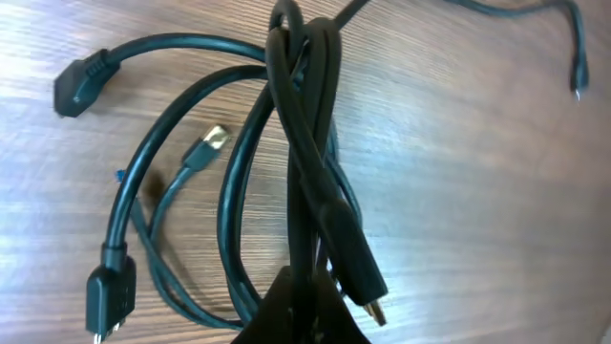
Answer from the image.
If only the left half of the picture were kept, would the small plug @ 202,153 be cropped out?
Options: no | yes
no
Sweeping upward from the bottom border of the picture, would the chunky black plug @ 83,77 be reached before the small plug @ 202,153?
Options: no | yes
no
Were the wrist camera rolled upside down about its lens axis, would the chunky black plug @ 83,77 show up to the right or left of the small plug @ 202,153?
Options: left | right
right
